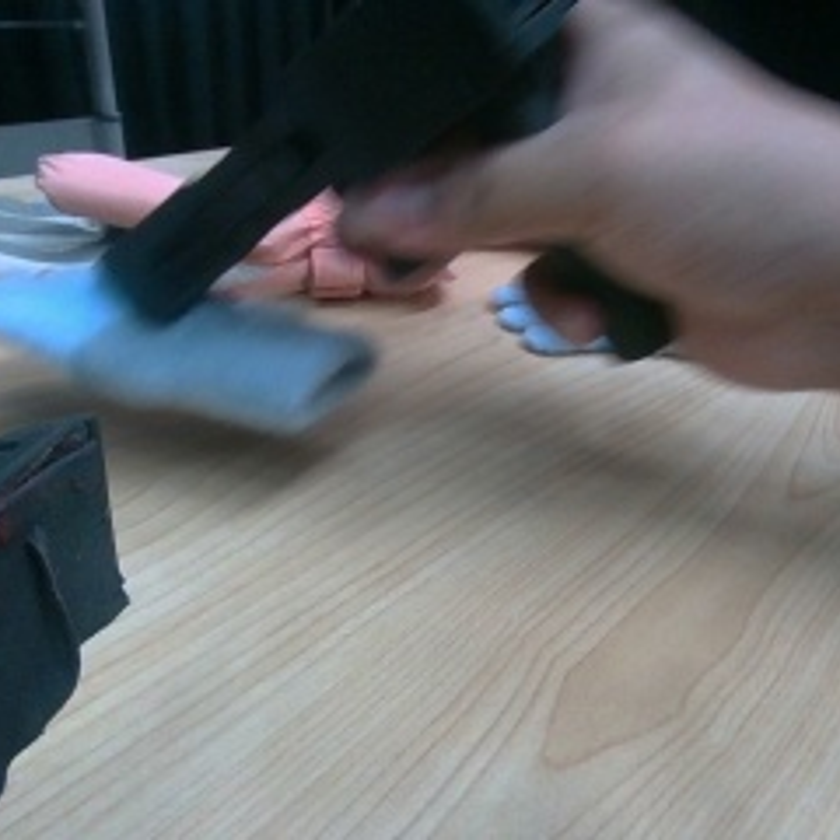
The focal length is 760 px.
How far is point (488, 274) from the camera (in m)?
0.375
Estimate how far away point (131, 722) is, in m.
0.150
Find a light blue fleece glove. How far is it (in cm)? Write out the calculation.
Pixel: (239, 365)
Opposite edges: (91, 389), (110, 293)
Size in pixels = sqrt((110 - 91)**2 + (389 - 293)**2) = 98 px
True size ~ 2.6 cm
Distance from the camera = focal length * true size / size in pixels = 760 * 2.6 / 98 = 20.2 cm
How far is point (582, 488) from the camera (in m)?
0.227
